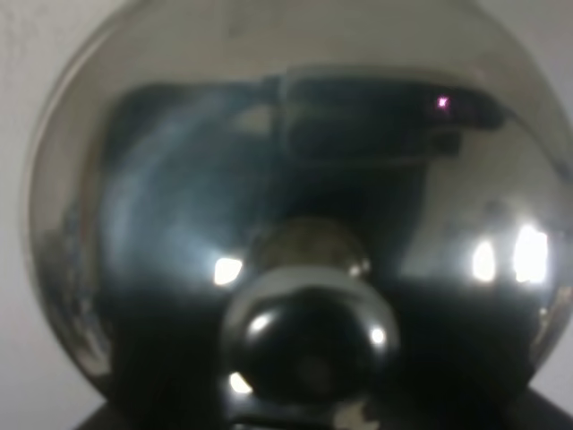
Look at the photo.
Is the point at (x=21, y=56) more than 90 millimetres from where the picture was taken? yes
What's the distance to the point at (x=55, y=36) from the camera position? Give it in mm. roughly 147 millimetres
Please tell me the depth of the point at (x=27, y=263) as seen from the camera. Give it in mm. roughly 174 millimetres
distance the point at (x=34, y=49) and the point at (x=21, y=58)
Give it in mm. roughly 5 millimetres
